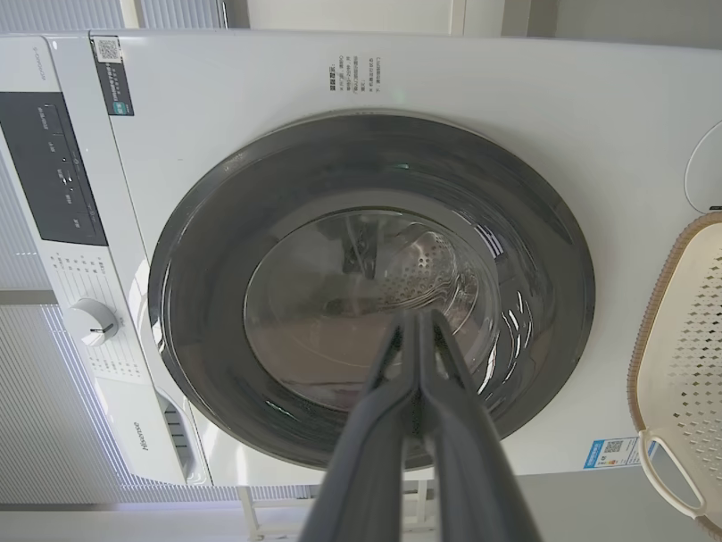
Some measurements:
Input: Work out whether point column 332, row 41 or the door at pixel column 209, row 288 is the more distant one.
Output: The door at pixel column 209, row 288.
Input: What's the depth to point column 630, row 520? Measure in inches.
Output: Around 29.1 in.
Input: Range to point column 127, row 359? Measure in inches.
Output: Around 21.5 in.
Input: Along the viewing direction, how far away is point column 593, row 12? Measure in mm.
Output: Around 814 mm.
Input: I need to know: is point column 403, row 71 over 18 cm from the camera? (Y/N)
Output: Y.
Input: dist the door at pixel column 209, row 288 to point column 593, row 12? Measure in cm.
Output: Around 87.9 cm.
